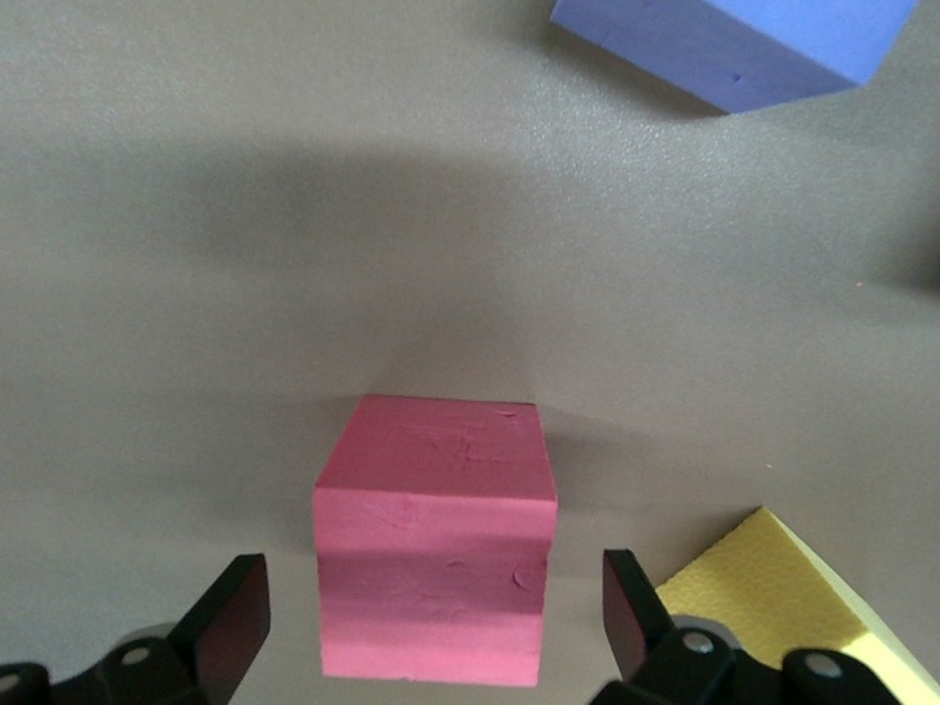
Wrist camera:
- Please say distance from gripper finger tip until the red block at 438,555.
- About 2.2 cm straight-line.
